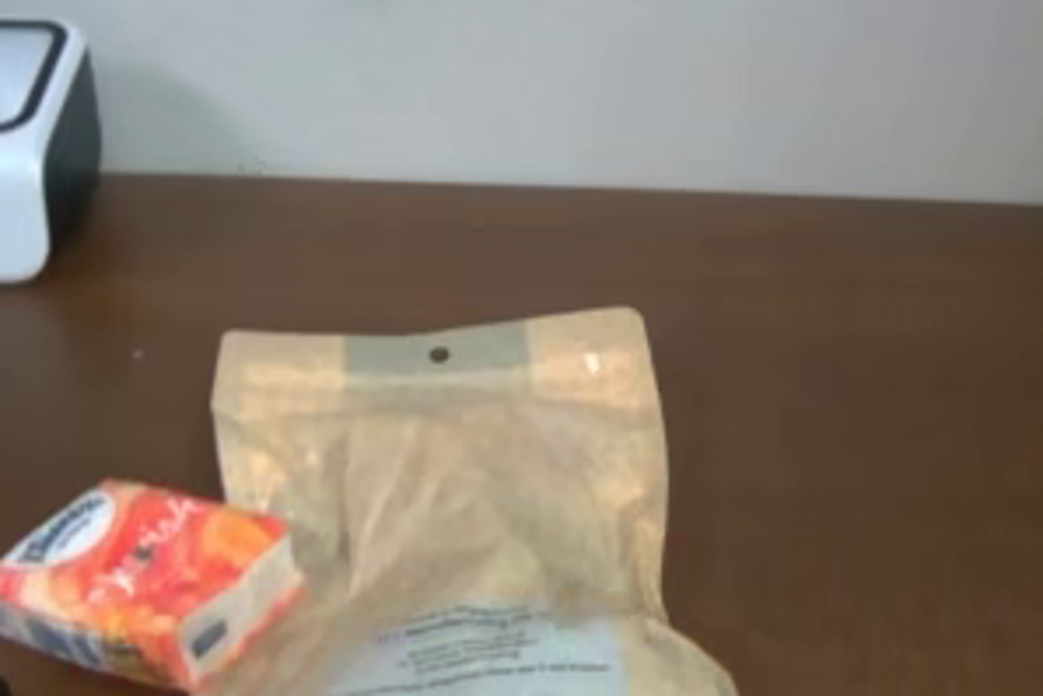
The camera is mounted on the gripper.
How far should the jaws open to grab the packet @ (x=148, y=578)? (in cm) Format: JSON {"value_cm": 5}
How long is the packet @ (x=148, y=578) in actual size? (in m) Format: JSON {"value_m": 0.08}
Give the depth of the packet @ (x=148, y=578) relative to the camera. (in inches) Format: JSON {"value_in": 12}
